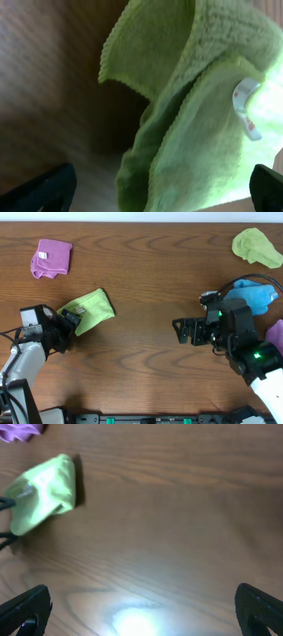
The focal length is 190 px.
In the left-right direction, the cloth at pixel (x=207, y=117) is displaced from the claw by 2.5 cm to the right.
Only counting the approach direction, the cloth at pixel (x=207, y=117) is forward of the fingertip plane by 1.6 cm.
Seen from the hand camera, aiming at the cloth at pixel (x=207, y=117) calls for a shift up.
